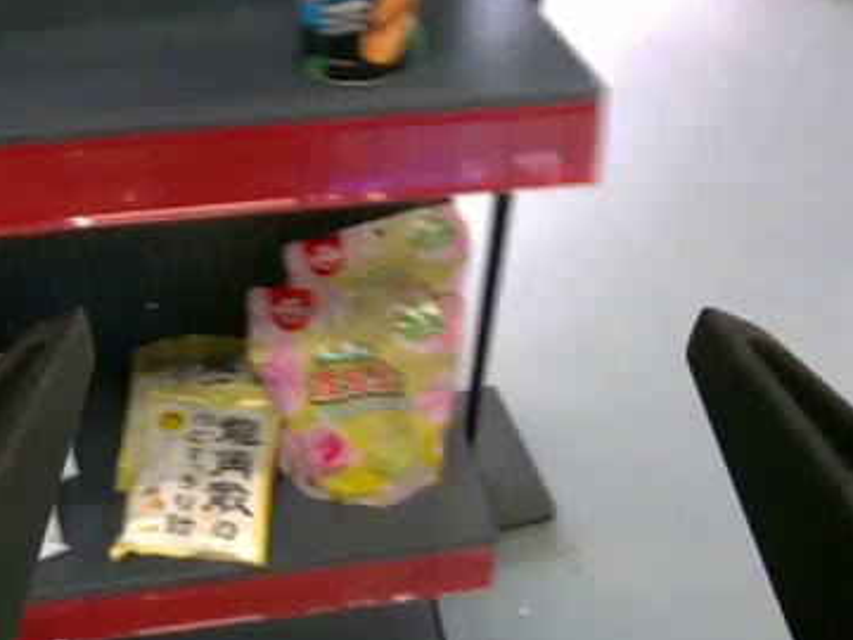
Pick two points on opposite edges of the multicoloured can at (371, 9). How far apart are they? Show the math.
Physical size ≈ 5.8 cm
Opposite edges: (297, 9), (418, 9)
Size in the image = 418 - 297 = 121 px
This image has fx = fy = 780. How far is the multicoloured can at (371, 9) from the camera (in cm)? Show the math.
Distance = focal length * physical size / size in the image = 780 * 5.8 / 121 = 37.4 cm
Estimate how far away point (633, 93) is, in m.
2.328
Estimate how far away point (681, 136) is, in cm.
219.3
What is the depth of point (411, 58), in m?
0.394
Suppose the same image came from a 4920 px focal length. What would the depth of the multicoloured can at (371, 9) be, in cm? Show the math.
Distance = focal length * physical size / size in the image = 4920 * 5.8 / 121 = 235.8 cm
